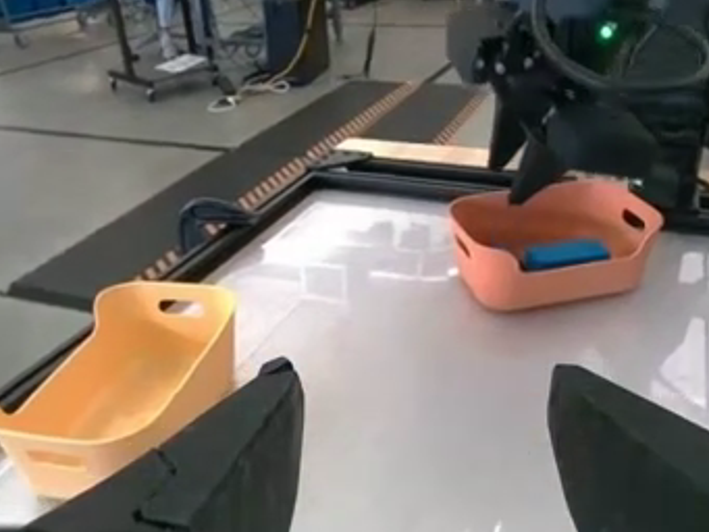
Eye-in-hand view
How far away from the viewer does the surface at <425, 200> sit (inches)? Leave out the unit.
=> 29
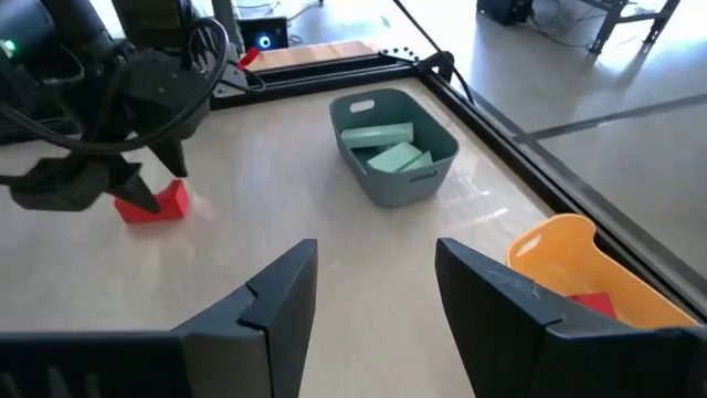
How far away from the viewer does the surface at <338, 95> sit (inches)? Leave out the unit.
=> 22
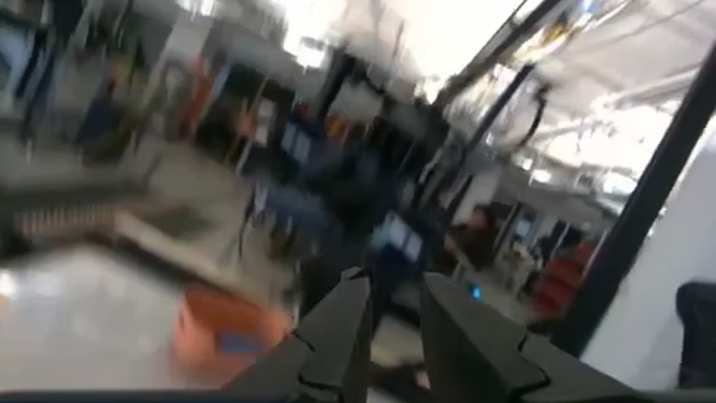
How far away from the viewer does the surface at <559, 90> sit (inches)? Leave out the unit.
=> 151
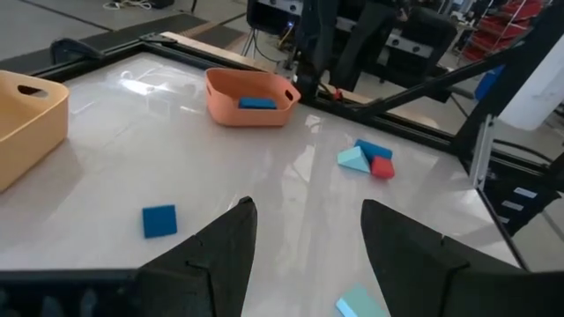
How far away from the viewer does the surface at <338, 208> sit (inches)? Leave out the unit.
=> 15
